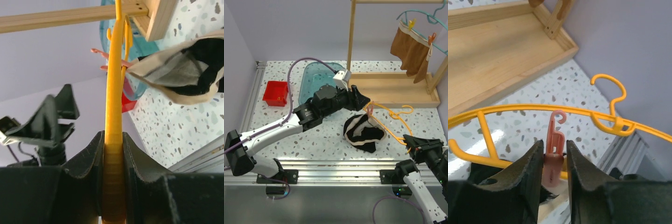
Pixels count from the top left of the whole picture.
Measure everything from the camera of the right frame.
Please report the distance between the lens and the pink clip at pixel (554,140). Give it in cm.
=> 15.5cm
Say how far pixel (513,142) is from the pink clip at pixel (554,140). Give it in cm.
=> 31.0cm
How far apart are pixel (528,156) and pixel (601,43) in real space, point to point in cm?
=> 57.6cm
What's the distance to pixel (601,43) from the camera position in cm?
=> 60.3cm
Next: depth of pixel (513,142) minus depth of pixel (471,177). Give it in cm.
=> 9.1cm
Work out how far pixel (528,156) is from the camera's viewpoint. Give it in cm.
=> 11.0cm
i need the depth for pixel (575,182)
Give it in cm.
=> 8.1cm
